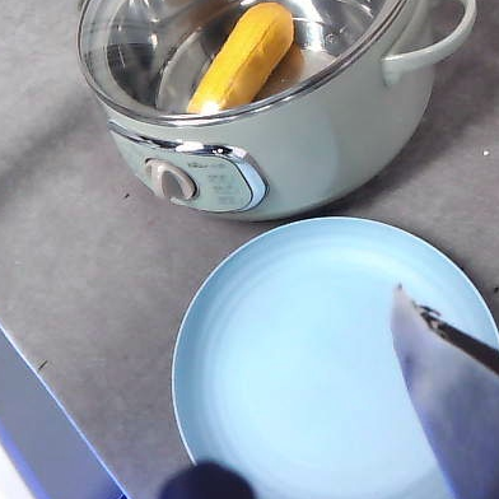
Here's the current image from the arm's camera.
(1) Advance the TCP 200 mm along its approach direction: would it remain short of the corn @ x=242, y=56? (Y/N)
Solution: Y.
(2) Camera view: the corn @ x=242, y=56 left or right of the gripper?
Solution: From what I can see, right.
